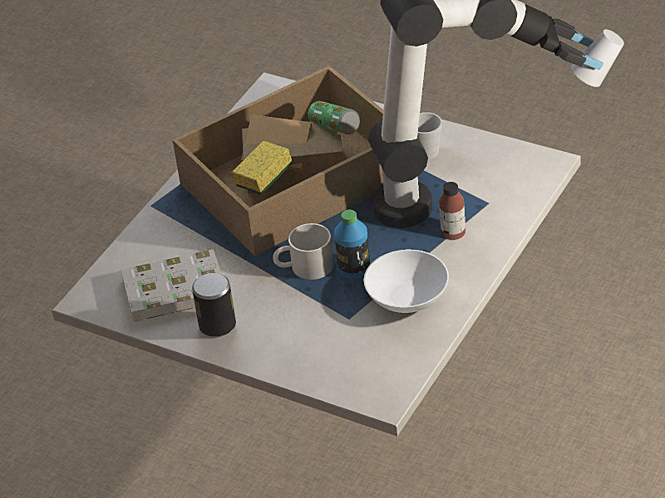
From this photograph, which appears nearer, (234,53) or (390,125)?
(390,125)

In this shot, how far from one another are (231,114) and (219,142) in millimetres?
68

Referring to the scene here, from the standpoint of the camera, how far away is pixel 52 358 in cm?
516.0

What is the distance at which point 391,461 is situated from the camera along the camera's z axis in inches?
188.84

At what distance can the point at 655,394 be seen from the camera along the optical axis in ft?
16.033

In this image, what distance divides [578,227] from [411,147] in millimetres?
1509

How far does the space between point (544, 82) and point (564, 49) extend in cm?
193.8

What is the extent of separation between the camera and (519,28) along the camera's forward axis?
3919mm

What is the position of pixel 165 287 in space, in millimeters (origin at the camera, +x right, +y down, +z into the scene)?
(-334, 77, 3967)

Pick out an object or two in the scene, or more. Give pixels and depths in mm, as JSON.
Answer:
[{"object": "bottle", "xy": [352, 246], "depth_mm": 3919}, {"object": "can", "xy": [334, 117], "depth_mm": 4136}]

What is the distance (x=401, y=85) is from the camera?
3.875m

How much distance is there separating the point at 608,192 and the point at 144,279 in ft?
6.165

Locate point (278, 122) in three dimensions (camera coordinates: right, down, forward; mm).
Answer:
(-113, -268, 4194)

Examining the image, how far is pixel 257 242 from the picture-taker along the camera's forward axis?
13.248 ft

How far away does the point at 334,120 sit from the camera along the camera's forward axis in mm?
4135

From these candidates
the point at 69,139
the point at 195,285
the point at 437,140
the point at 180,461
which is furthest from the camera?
the point at 69,139

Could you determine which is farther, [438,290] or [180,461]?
[180,461]

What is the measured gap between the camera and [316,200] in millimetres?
4072
